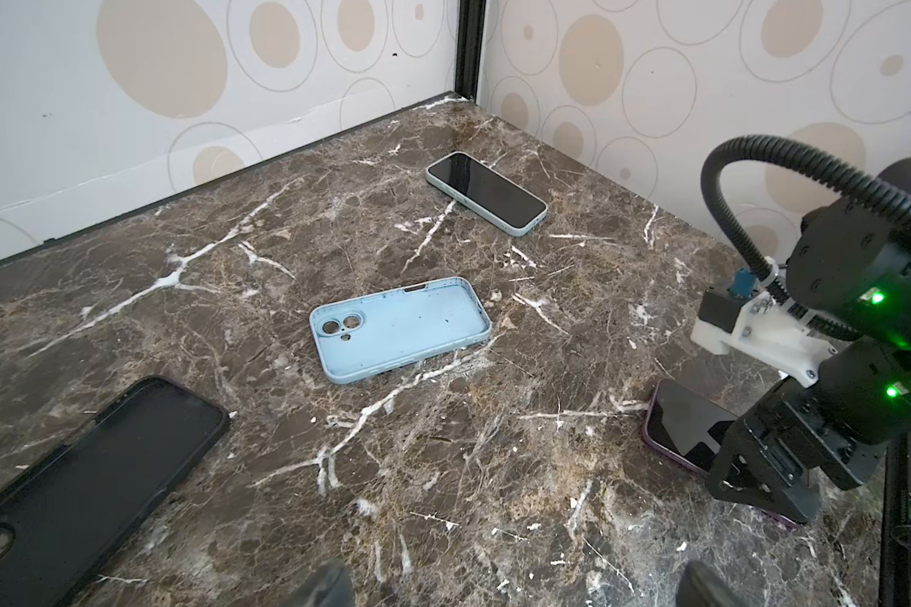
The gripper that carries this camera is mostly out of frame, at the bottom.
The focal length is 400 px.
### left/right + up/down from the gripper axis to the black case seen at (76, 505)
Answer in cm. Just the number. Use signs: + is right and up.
(-26.3, -9.8)

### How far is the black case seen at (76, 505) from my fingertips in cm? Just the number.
30.6

